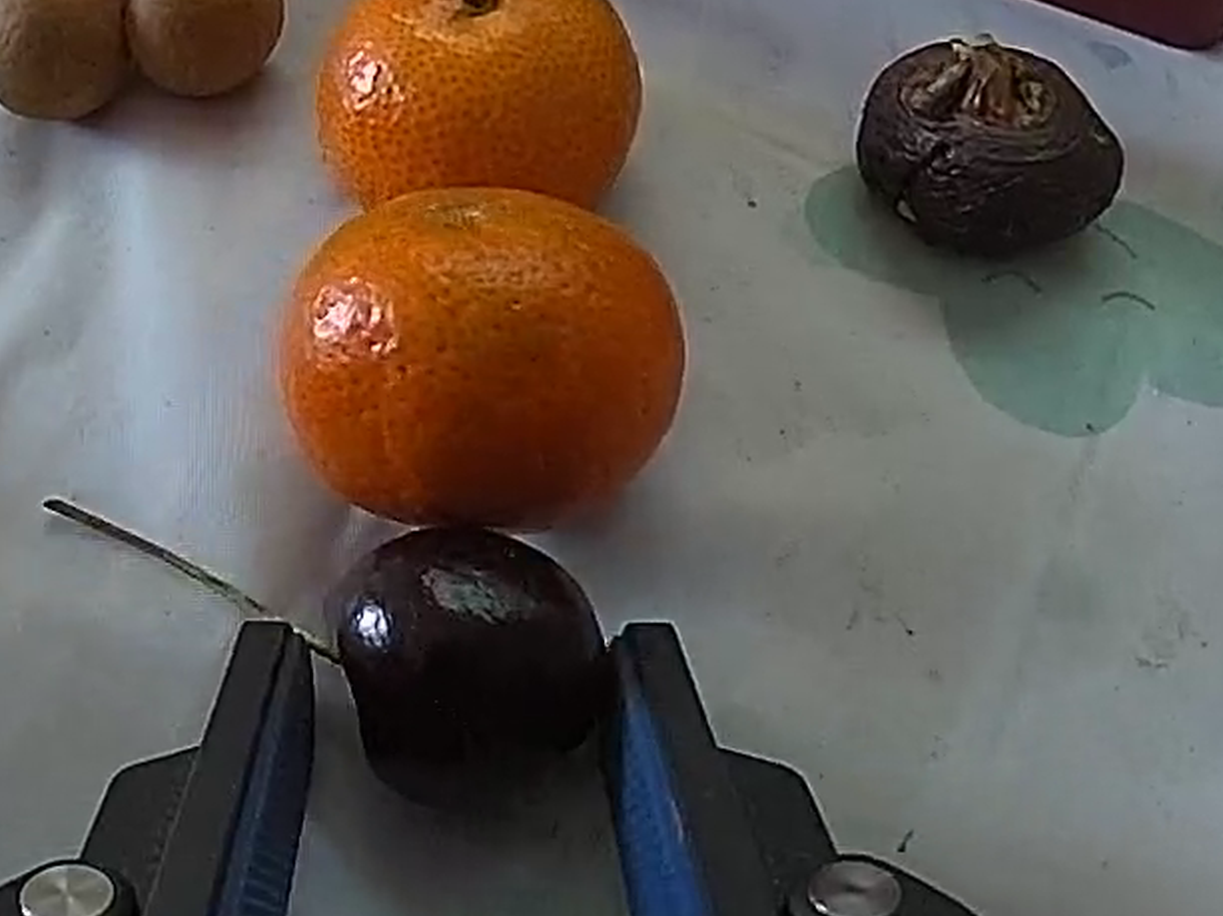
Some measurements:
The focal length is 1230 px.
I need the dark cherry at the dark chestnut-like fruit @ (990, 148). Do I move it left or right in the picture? right
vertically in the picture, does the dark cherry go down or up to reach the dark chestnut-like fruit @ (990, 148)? up
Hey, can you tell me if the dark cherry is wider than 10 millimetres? yes
